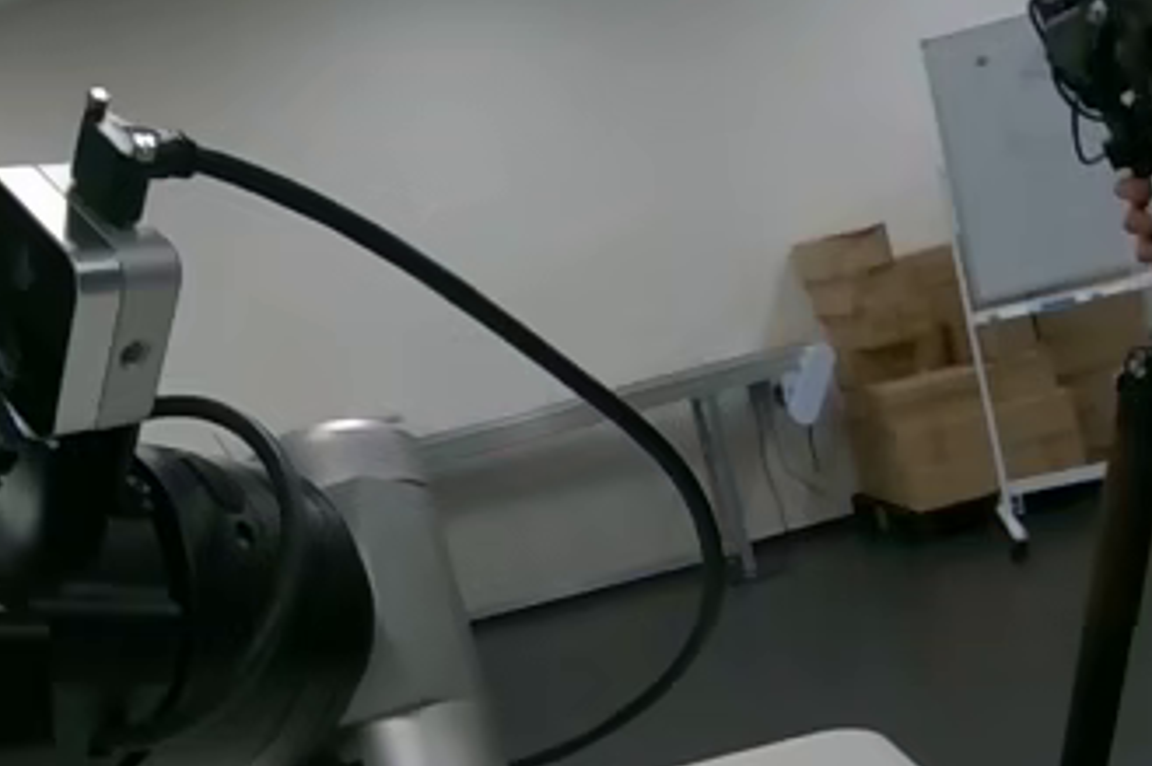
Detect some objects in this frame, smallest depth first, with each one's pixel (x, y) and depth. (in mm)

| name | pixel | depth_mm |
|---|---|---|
| cardboard box | [1013, 341] | 4796 |
| cardboard box | [1094, 337] | 4805 |
| cardboard box | [1041, 435] | 4815 |
| cardboard box | [940, 459] | 4885 |
| cardboard box | [866, 250] | 5097 |

